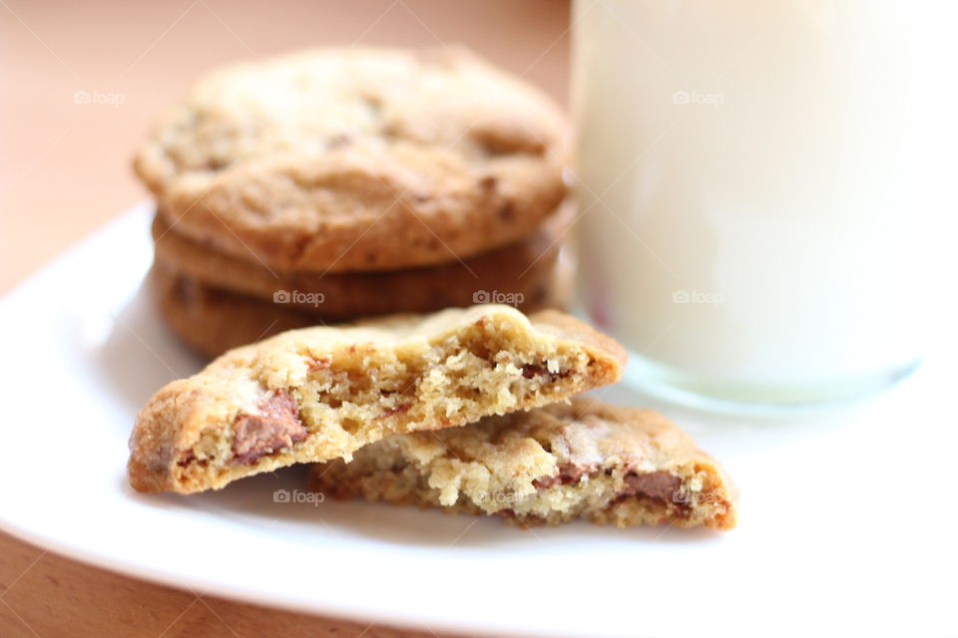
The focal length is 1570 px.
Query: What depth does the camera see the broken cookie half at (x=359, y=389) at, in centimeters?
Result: 23.6 centimeters
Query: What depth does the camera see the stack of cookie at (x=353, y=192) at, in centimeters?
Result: 27.6 centimeters
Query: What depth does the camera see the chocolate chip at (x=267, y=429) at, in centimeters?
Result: 22.7 centimeters
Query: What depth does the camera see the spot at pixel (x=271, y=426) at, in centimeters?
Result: 22.7 centimeters
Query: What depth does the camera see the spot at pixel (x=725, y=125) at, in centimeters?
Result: 25.9 centimeters
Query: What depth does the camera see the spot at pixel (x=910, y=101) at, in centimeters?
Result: 25.4 centimeters
